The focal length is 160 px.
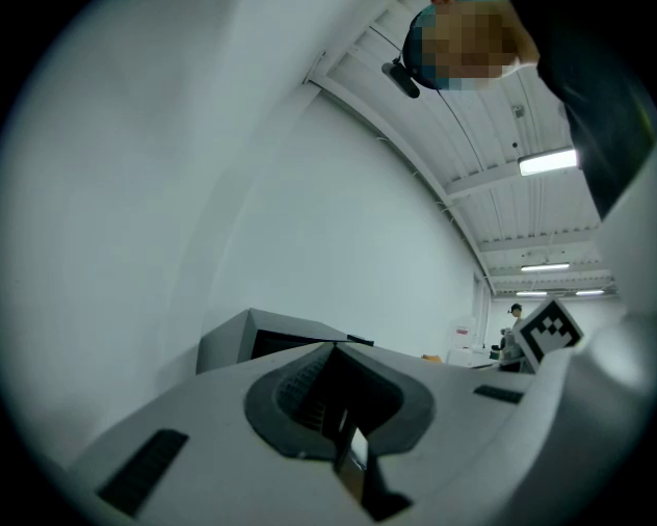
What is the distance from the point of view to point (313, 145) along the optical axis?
891mm

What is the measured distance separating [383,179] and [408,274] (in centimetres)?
87.2

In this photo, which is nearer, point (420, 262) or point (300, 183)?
point (300, 183)

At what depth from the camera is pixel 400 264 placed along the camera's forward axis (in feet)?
4.036

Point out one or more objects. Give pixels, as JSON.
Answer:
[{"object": "fridge", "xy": [252, 339]}]

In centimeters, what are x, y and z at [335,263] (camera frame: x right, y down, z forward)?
(3.8, 0.3, 88.3)

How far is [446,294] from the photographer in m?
1.775

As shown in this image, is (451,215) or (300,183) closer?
(300,183)

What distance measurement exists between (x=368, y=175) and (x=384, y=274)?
801 millimetres

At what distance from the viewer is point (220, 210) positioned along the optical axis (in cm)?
55.9

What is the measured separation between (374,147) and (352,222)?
931mm

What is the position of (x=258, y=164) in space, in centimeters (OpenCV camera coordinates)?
(-35.0, -49.0, 66.9)

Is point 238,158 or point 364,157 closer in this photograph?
point 238,158

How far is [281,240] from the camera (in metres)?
0.721

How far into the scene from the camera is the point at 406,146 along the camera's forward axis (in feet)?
4.176

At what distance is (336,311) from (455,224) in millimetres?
2816

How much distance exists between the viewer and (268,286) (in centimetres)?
66.7

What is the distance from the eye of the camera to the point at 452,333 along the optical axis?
1.903 m
